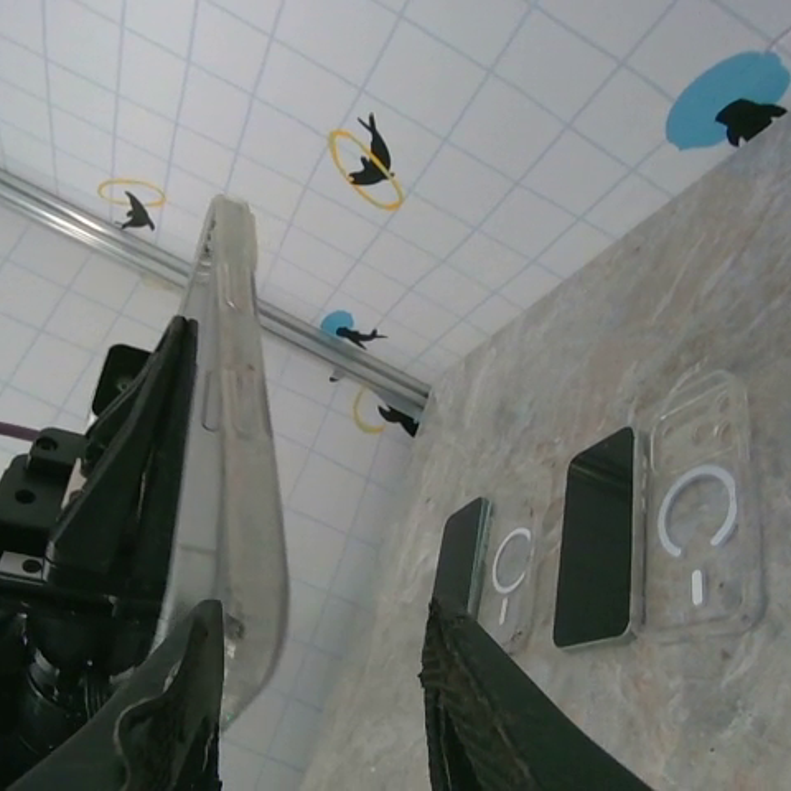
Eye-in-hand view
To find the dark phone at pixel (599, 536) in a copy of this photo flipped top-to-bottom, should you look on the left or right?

Right

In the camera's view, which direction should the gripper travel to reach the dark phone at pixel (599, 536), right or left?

Right

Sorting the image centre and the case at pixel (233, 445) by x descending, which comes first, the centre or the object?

The centre

